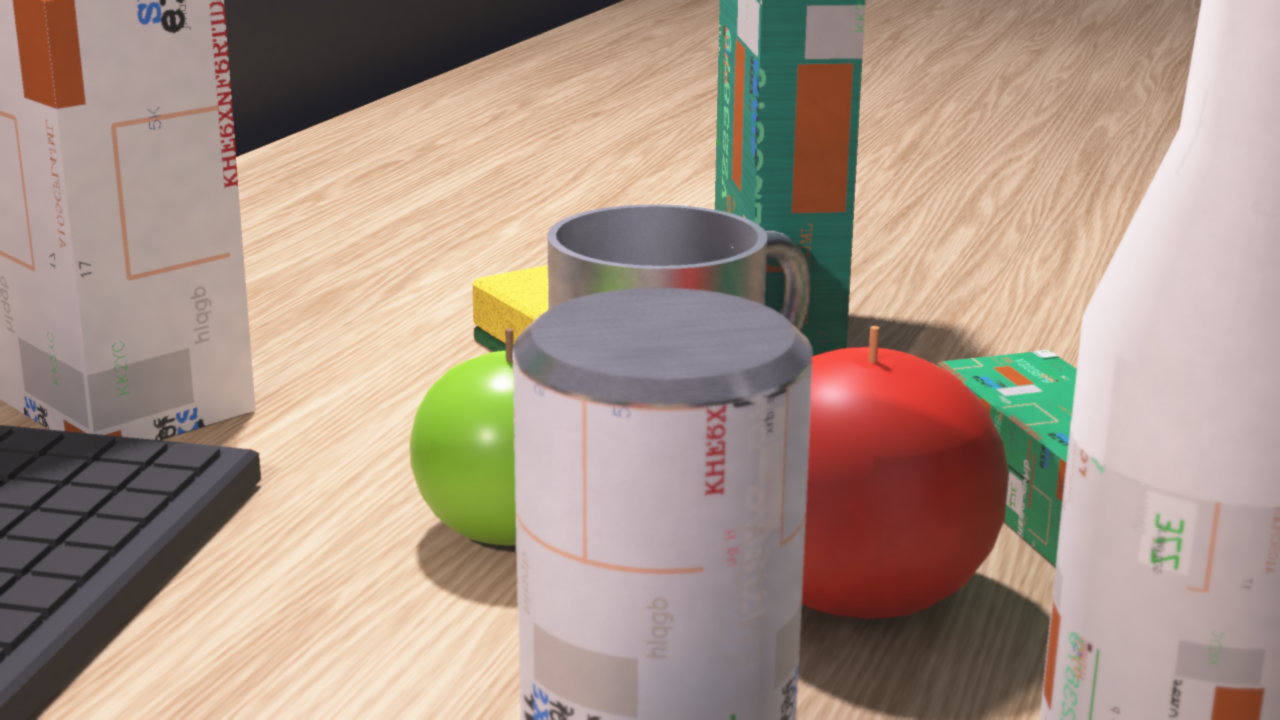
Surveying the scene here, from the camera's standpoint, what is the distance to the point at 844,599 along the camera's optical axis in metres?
0.483

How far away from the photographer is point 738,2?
66.7 centimetres

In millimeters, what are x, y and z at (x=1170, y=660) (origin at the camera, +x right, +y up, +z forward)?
(102, -58, 332)

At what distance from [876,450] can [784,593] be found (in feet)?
0.309

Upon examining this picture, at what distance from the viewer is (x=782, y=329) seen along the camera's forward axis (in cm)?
38.2

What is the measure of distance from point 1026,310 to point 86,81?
40.9 centimetres

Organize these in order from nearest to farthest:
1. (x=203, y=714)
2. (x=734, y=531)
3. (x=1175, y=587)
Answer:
(x=1175, y=587) < (x=734, y=531) < (x=203, y=714)

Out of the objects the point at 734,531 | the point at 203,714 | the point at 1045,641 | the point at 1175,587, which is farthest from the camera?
the point at 1045,641

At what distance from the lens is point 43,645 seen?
463mm

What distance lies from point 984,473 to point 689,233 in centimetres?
18.8

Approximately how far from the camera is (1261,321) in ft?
1.013

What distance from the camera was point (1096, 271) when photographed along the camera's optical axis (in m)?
0.817

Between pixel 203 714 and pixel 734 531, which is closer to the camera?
pixel 734 531

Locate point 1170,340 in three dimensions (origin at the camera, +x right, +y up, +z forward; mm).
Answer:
(97, 4, 316)

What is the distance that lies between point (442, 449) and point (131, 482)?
4.21 inches

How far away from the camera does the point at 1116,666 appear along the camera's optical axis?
0.340 m

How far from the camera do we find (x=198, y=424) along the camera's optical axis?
633mm

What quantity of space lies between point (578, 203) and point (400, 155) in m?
0.145

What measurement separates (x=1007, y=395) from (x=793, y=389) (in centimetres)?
22.5

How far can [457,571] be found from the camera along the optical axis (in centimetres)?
53.4

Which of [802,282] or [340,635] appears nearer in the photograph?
[340,635]

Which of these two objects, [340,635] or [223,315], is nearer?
[340,635]

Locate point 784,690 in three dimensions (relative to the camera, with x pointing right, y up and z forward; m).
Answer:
(0.033, -0.075, 0.395)
